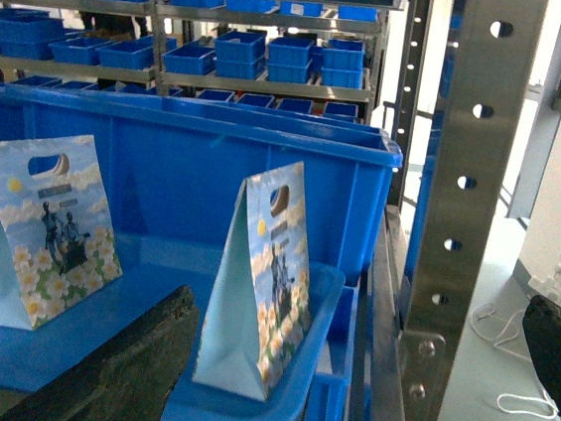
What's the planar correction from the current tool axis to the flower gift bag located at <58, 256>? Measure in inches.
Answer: Move 10.2in left and 5.9in down.
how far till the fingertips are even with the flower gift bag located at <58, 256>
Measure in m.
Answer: 0.211m ahead.
